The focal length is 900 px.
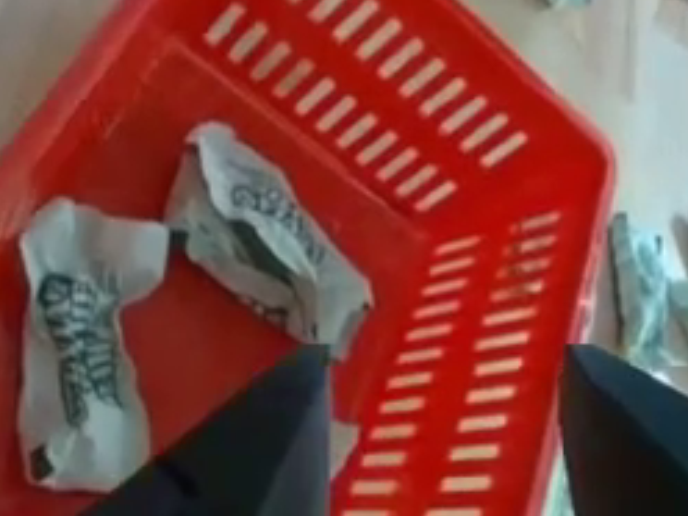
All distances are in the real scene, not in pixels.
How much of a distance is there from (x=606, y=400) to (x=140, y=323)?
122mm

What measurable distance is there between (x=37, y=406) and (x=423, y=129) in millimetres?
110

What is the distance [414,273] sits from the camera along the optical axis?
0.238m

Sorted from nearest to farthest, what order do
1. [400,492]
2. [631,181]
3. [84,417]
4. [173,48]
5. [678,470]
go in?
1. [678,470]
2. [84,417]
3. [400,492]
4. [173,48]
5. [631,181]

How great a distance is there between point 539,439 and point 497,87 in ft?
0.272

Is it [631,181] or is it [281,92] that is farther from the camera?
[631,181]

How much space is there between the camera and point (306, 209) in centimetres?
22.7

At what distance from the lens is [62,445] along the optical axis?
0.169 meters

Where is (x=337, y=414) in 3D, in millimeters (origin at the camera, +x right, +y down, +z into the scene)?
(-2, 36, 213)

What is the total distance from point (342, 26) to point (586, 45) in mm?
151

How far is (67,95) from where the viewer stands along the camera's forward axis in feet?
0.451

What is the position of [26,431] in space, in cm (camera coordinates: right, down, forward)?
(-5.8, 3.2, 17.0)

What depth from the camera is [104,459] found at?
0.173 meters

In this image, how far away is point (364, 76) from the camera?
21.6 cm

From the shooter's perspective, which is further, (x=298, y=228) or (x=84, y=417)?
(x=298, y=228)

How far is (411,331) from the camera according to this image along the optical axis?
0.227 metres

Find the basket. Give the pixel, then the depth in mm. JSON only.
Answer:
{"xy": [456, 411], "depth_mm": 197}

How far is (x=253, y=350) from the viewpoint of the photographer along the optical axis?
0.675 feet
